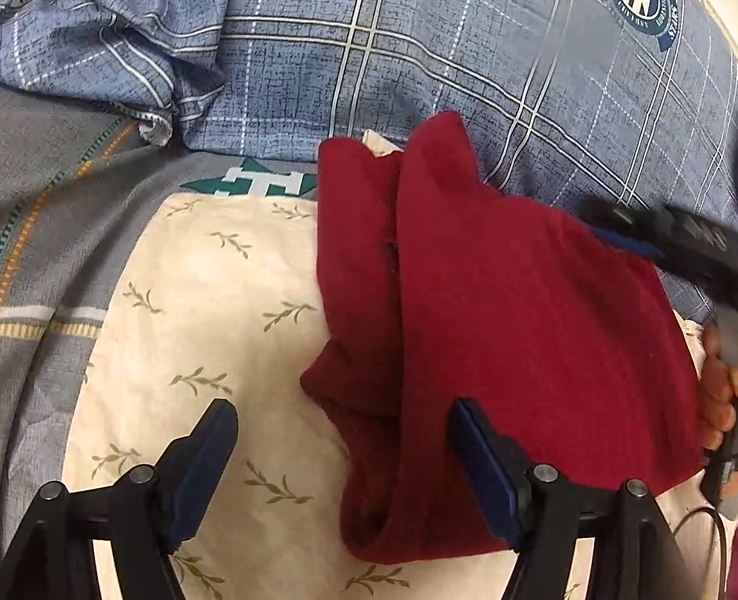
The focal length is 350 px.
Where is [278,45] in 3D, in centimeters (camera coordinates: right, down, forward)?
(-6.2, -18.7, 19.8)

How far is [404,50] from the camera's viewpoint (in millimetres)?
203

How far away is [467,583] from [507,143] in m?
0.30

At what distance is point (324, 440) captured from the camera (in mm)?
125

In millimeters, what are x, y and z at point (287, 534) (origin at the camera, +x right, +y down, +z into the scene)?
(-27, 82, 100)

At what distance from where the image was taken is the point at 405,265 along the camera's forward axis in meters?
0.14

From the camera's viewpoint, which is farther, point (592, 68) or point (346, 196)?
point (592, 68)

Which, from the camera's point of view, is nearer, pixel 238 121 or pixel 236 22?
pixel 236 22

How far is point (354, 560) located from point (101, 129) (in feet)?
0.86

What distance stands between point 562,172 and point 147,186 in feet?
1.10

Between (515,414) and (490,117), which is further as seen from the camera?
(490,117)

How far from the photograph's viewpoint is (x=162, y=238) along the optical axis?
0.17 metres

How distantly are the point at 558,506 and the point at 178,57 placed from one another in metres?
0.29

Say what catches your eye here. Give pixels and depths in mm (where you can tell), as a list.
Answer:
- cream leaf-print cloth [225,303]: 149 mm
- red garment [506,330]
- blue plaid duvet [416,55]: 206 mm

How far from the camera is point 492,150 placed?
0.26m

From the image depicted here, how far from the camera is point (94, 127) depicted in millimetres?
143

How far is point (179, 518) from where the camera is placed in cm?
5.8

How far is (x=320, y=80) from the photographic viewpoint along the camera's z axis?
0.22m
